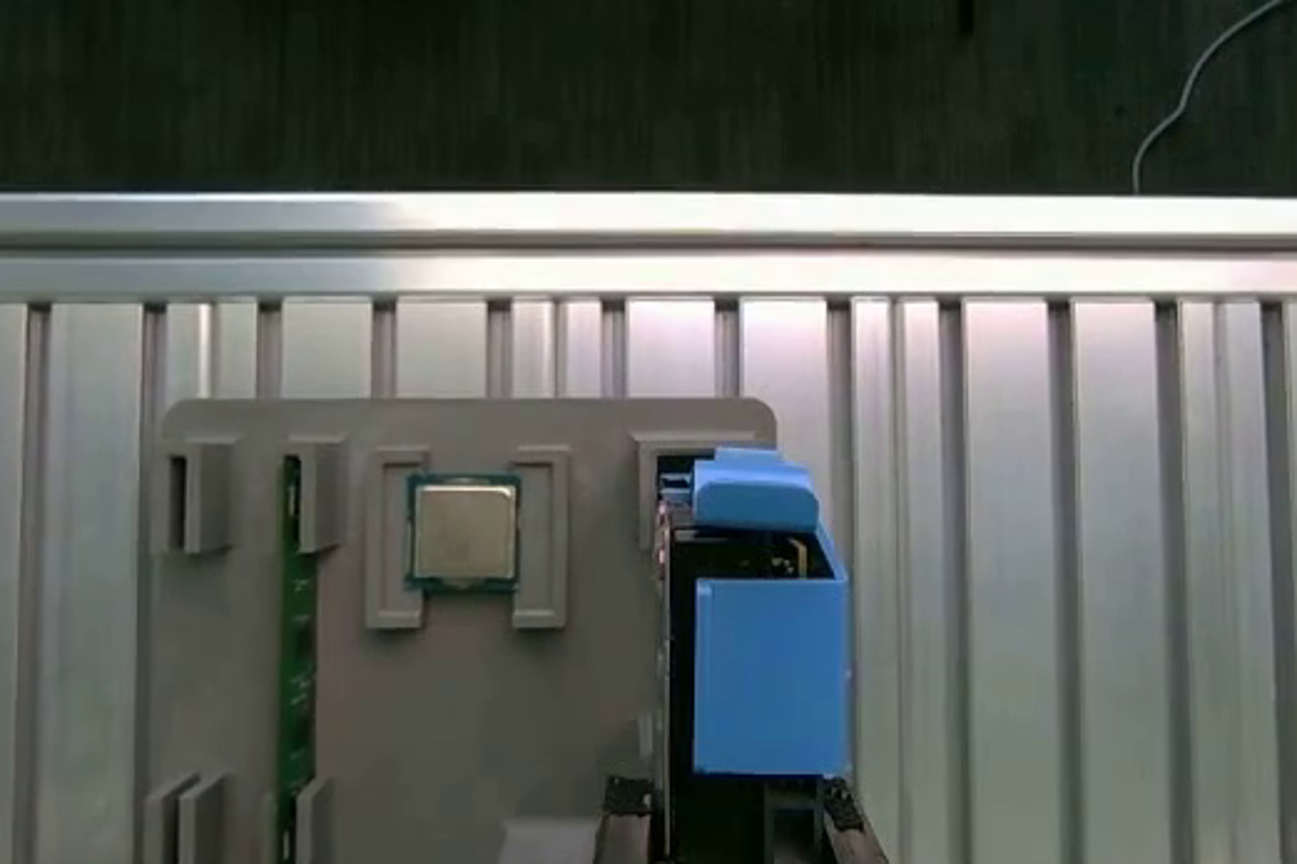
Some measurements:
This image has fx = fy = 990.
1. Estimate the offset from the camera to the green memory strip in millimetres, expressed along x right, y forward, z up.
(-119, 307, -94)
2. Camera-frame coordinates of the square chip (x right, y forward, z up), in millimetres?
(-68, 315, -45)
